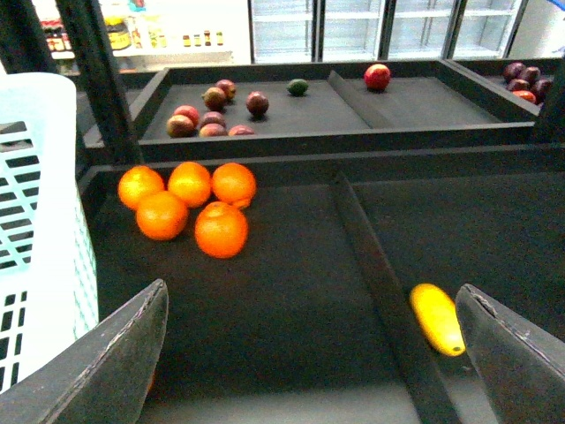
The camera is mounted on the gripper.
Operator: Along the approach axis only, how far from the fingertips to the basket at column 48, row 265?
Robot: 64 mm.
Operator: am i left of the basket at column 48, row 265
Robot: No.
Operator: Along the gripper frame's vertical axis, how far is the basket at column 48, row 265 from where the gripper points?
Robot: Down 40 mm.
